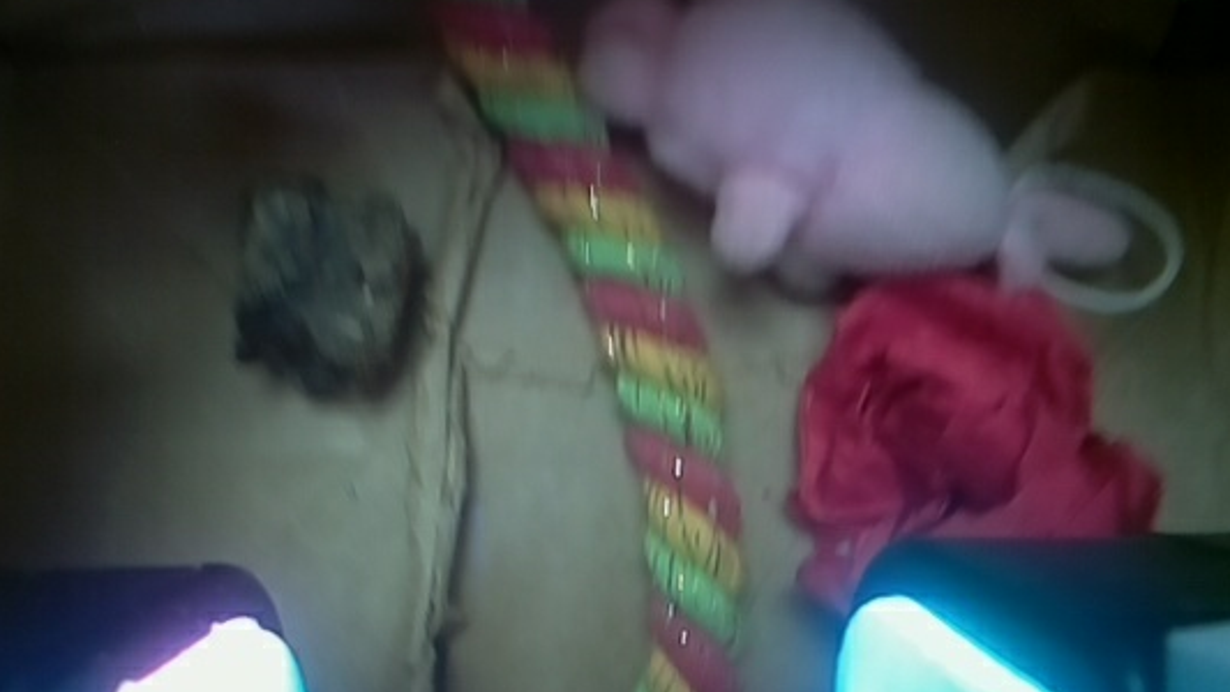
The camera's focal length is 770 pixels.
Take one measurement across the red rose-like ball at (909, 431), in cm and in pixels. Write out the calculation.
Real size ~ 4.9 cm
Edge pixels: (796, 460), (1091, 385)
Apparent size = sqrt((1091 - 796)**2 + (460 - 385)**2) = 304 px
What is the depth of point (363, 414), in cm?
13.9
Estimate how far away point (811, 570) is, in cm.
12.6
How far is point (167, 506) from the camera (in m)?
0.136
